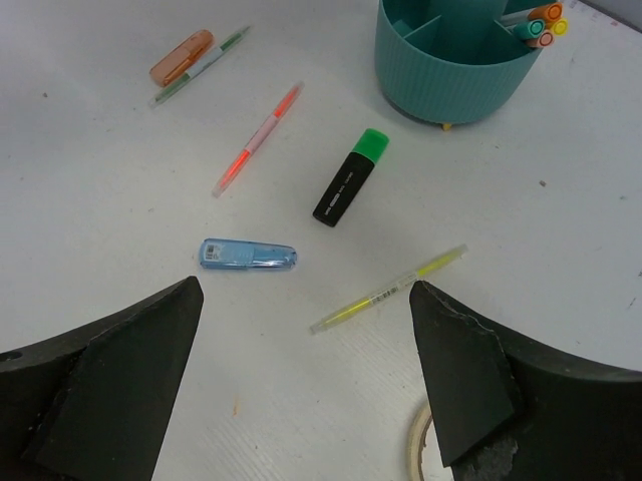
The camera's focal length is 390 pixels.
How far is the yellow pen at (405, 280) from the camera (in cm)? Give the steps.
Actual span ≈ 15.8 cm
Edge pixels: (311, 332), (467, 247)
Span in pixels = √((467 - 311)² + (332 - 247)²) = 178 px
Depth = focal length · actual span / span in pixels = 390 · 15.8 / 178 = 34.6 cm
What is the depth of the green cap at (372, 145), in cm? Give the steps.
Actual span ≈ 2.6 cm
Edge pixels: (360, 138), (384, 151)
Span in pixels = √((384 - 360)² + (151 - 138)²) = 27 px
Depth = focal length · actual span / span in pixels = 390 · 2.6 / 27 = 37.6 cm
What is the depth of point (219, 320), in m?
0.34
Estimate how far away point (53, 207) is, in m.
0.38
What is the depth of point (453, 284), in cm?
34.2
